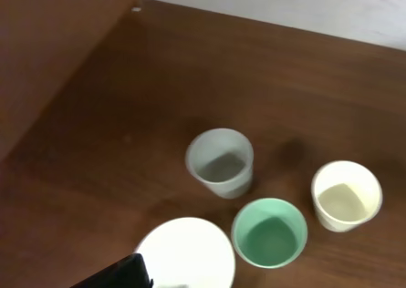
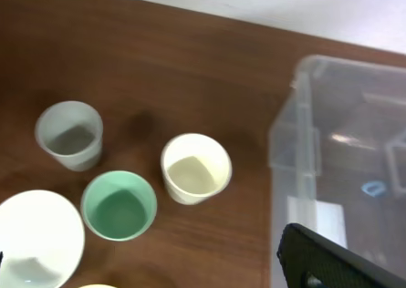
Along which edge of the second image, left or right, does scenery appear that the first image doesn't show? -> right
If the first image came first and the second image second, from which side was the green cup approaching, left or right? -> right
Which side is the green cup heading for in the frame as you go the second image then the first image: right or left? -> right
